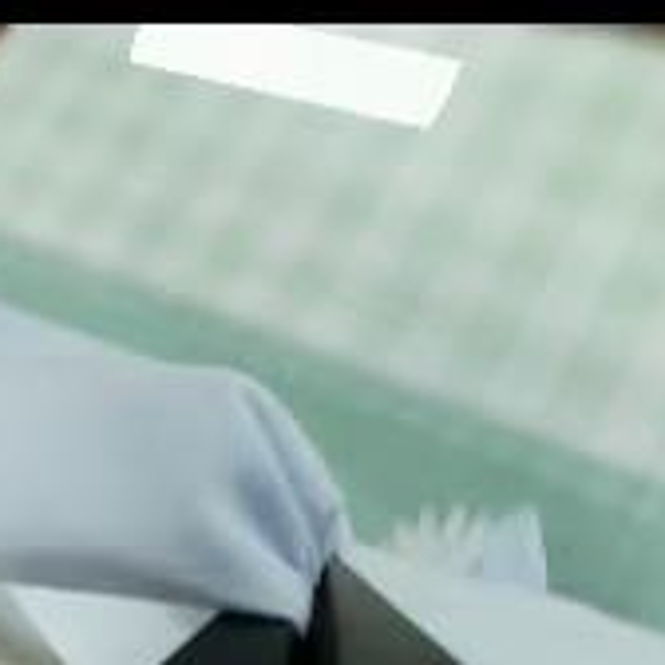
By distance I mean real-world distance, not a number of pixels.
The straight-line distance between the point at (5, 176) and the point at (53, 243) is 109 mm.
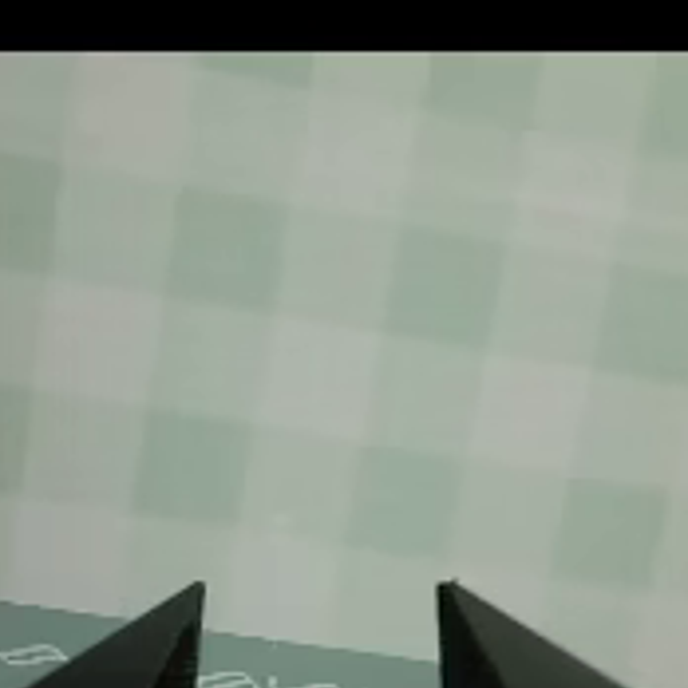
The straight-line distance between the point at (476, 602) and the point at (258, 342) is 179 mm.
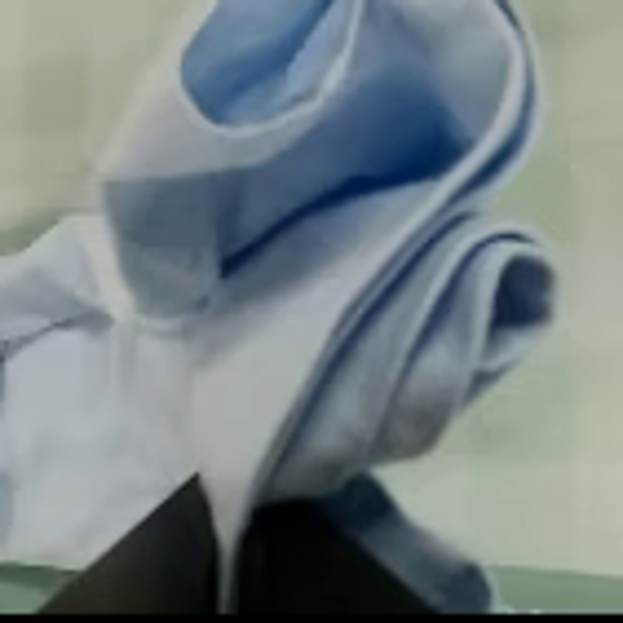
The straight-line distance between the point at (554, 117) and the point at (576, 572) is 163 mm.
